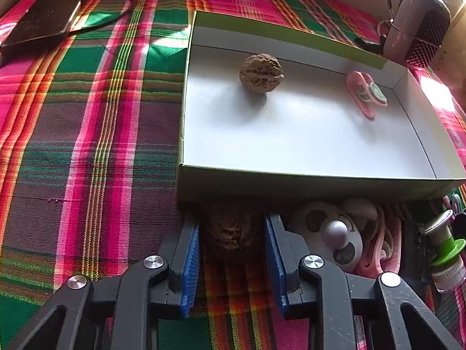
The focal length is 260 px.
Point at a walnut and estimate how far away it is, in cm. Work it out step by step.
Location: (259, 72)
Edge pixels: (242, 83), (279, 63)
Span in pixels = sqrt((279 - 242)^2 + (83 - 63)^2) = 42 px
Actual span ≈ 3.1 cm
Depth = focal length * actual span / span in pixels = 260 * 3.1 / 42 = 19.2 cm
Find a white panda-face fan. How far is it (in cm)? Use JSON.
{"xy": [331, 235], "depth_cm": 11.3}
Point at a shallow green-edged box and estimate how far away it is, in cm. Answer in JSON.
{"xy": [315, 184], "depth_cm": 12.1}
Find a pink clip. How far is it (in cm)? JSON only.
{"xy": [365, 93], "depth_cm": 21.4}
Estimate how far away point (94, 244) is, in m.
0.107
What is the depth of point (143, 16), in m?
0.234
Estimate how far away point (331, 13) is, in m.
0.386
